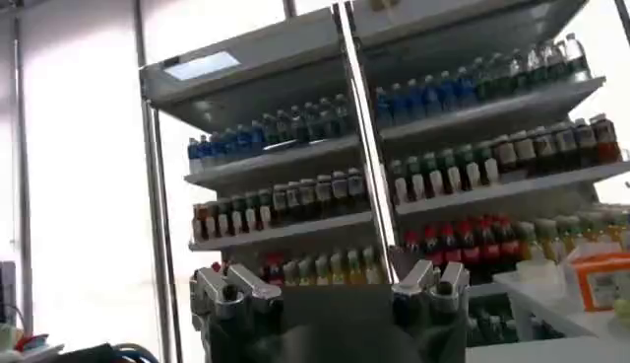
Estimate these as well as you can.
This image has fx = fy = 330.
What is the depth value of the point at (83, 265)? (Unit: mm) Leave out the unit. 2491
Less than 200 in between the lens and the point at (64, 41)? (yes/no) Yes
